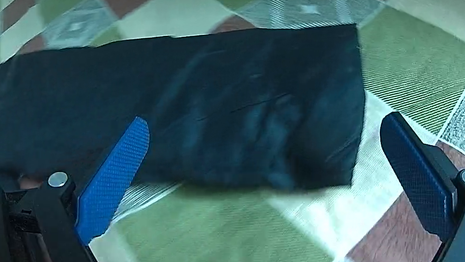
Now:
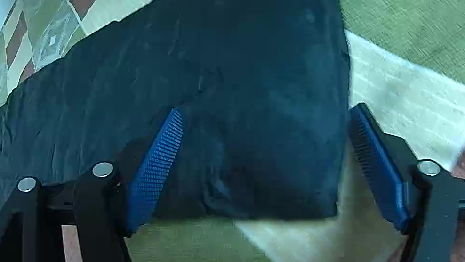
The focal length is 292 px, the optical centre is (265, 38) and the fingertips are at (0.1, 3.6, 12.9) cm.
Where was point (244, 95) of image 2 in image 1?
[306, 106]
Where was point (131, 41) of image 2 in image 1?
[202, 57]
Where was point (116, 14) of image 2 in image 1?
[165, 30]
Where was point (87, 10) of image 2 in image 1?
[125, 14]
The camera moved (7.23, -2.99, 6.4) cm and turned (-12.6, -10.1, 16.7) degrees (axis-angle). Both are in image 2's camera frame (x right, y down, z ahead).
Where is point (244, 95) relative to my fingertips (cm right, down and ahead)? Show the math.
Match in image 1: (306, 106)
Lens distortion: small
Without the rotation = (306, 106) rotated by (12.6, 10.1, -16.7) degrees = (368, 20)
Disparity in x = 368 - 244 = 124 px
Pixels from centre = 368 - 265 = 103 px
Depth = (focal length × move right - pixels from centre × move ahead) / disparity = (292 × 7.23 - 103 × 6.4) / 124 = (2111.16 - 659.2) / 124 = 1451.96 / 124 = 11.7 cm
Right of the camera = (x - centre x) × depth / focal length = (244 - 265) × 11.7 / 292 = -0.8 cm
Down from the camera = (y - centre y) × depth / focal length = (95 - 38) × 11.7 / 292 = 2.3 cm
From the fingertips = (right, down, depth) - fingertips = (-0.8, 2.3, 11.7) - (0.1, 3.6, 12.9) = (-0.9, -1.3, -1.2) cm
Would the fingertips close on that exact spot? maybe
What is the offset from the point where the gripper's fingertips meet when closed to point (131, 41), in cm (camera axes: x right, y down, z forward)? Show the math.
Match in image 1: (202, 57)
Lens distortion: too large to triangulate
Depth ≈ 18.2 cm
Right of the camera ≈ -9.0 cm
Down from the camera ≈ 0.2 cm
From the fingertips = (right, down, depth) - fingertips = (-9.0, 0.2, 18.2) - (0.1, 3.6, 12.9) = (-9.1, -3.4, 5.3) cm
Would the fingertips close on that exact spot? no
